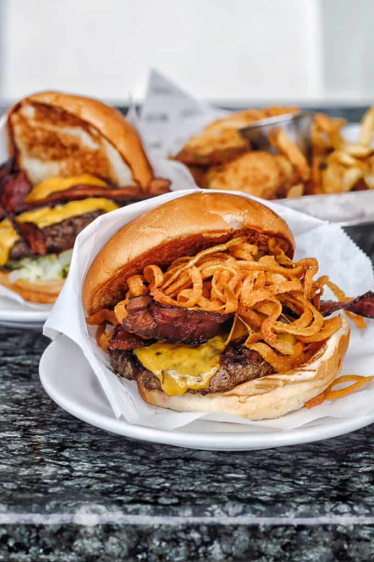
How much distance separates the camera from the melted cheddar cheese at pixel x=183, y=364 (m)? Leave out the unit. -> 0.476
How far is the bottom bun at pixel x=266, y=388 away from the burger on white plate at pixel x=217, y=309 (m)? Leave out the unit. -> 0.040
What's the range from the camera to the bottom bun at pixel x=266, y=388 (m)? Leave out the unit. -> 0.472
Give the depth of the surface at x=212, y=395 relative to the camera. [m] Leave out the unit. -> 0.472
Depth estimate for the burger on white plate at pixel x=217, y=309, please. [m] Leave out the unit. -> 0.477
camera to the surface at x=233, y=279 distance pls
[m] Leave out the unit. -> 0.484
